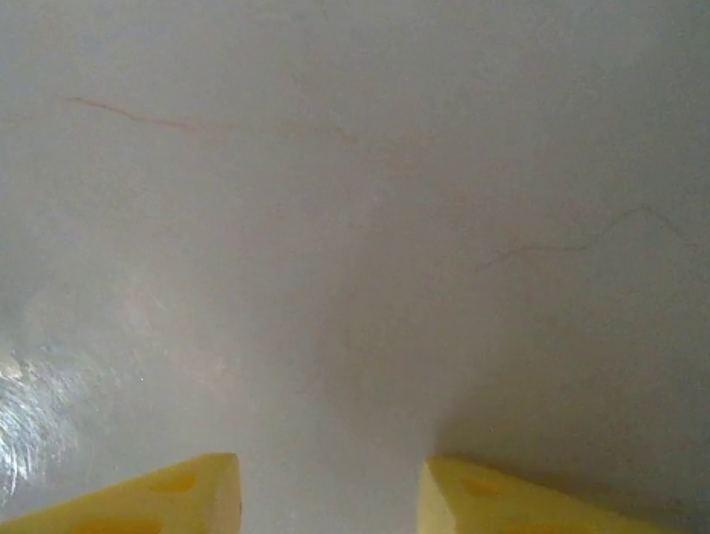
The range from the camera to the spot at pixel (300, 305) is 9.3 centimeters.
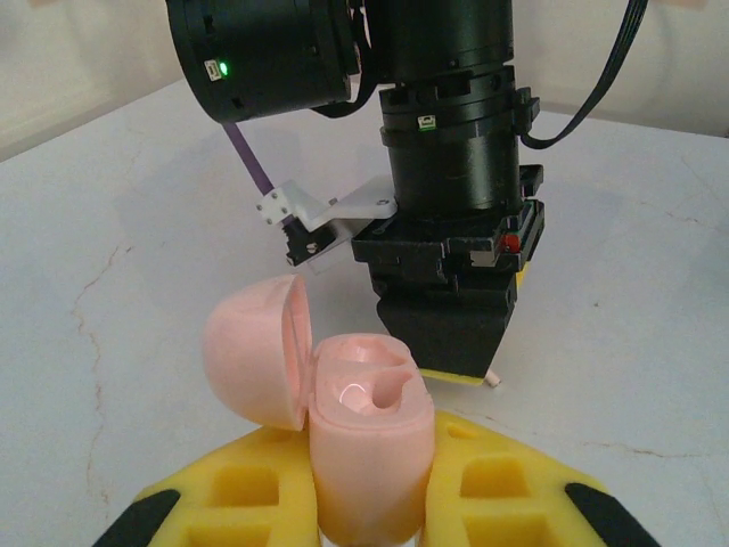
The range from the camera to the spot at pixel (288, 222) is 23.9 centimeters.
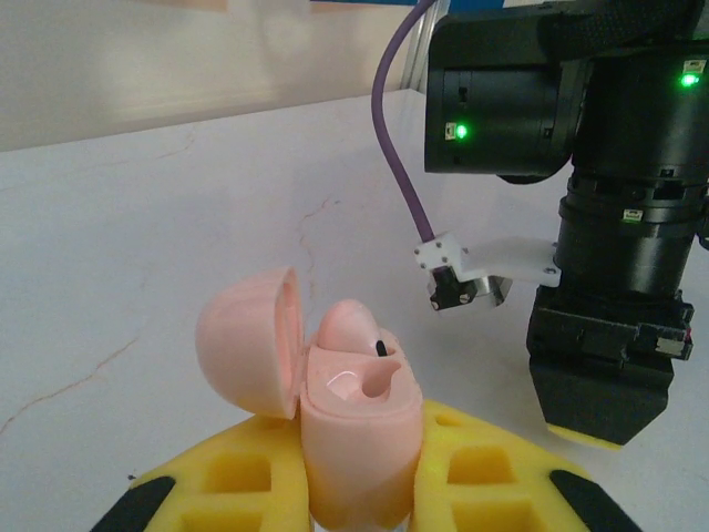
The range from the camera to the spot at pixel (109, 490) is 19.4 centimeters.
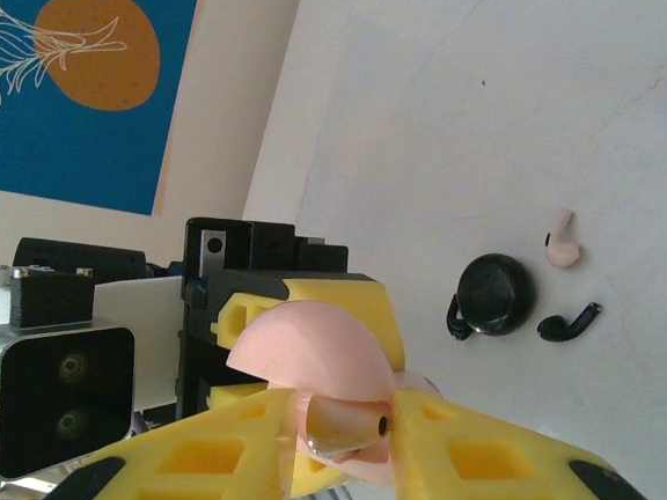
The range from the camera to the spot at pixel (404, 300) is 35.6 centimeters.
